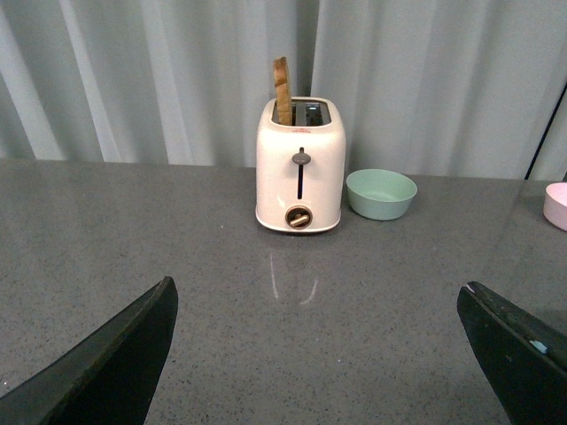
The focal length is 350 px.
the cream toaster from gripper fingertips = 0.367 metres
